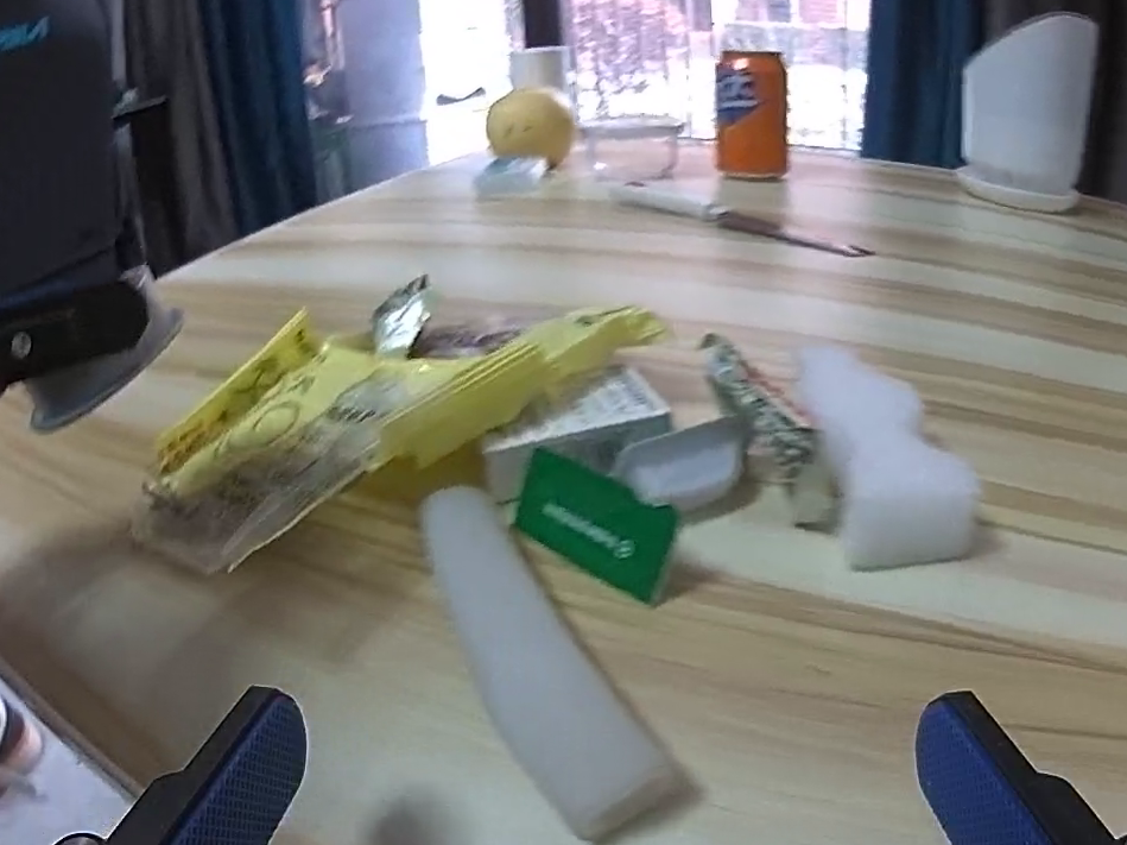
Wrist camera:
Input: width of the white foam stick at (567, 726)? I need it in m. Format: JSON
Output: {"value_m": 0.021}
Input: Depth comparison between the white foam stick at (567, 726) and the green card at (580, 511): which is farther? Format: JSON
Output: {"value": "green card"}
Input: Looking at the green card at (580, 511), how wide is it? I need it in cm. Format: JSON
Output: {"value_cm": 2.2}
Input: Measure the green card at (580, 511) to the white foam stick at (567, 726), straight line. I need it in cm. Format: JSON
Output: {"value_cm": 6.3}
